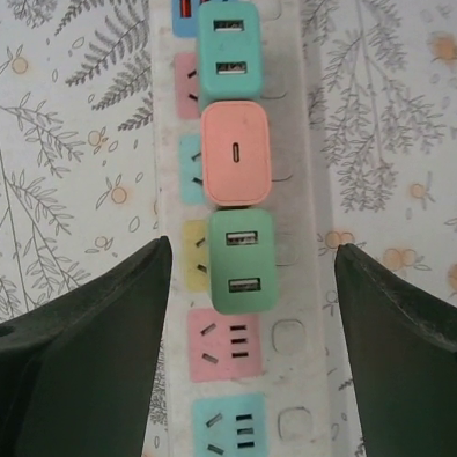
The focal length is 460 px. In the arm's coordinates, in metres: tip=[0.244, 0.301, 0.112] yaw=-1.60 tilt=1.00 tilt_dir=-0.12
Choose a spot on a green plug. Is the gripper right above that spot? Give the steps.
Green plug: at (242, 262)
Spot straight below the gripper: (244, 251)
Offset right in the picture ≈ -0.001 m
Offset up in the picture ≈ -0.004 m
Picture right, in the arm's axes = (cos(yaw), sin(yaw)) = (cos(-1.60), sin(-1.60)) = (-0.029, -1.000)
Picture up, in the arm's axes = (-sin(yaw), cos(yaw)) = (1.000, -0.029)
Move = offset right × picture right + offset up × picture up = -0.001 × (-0.029, -1.000) + (-0.004) × (1.000, -0.029) = (-0.004, 0.001) m
Target = tip + move = (0.244, 0.301) + (-0.004, 0.001) = (0.240, 0.302) m
Length of the move = √((-0.004)² + 0.001²) = 0.004 m
Lined up (within 0.02 m)? 0.004 < 0.02, so yes
